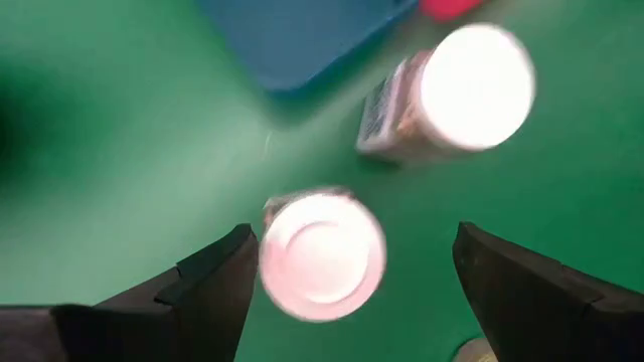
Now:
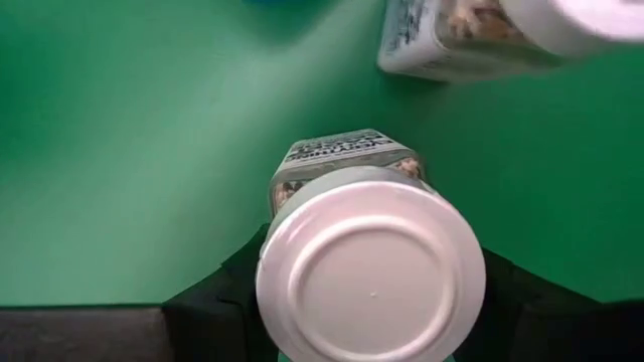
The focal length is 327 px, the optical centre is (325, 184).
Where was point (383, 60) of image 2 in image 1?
[359, 145]
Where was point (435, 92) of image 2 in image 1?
[394, 170]
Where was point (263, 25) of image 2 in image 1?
[274, 113]
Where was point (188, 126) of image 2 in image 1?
[207, 179]
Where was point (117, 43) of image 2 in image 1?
[164, 114]
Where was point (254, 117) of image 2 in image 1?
[259, 176]
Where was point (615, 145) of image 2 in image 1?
[525, 220]
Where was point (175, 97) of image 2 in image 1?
[200, 156]
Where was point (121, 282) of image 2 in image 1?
hidden
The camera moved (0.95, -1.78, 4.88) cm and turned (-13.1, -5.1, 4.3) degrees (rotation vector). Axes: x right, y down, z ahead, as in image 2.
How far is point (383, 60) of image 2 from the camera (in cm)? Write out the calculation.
In image 1: (359, 145)
Lens distortion: small
With the camera's turn undone = (359, 145) rotated by (13.1, 5.1, -4.3) degrees = (386, 61)
Parallax in x = 386 − 383 = 3 px, too small to triangulate
Depth ≈ 15.5 cm
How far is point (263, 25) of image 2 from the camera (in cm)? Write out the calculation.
In image 1: (274, 113)
Lens distortion: small
With the camera's turn undone = (274, 113) rotated by (13.1, 5.1, -4.3) degrees = (292, 34)
Parallax in x = 292 − 263 = 29 px
Pixels from centre = 292 − 325 = -33 px
Depth = (focal length × move right − pixels from centre × move ahead) / parallax = (327 × 0.95 − (-33) × 4.88) / 29 = (310.65 − (-161.04)) / 29 = 471.69 / 29 = 16.3 cm
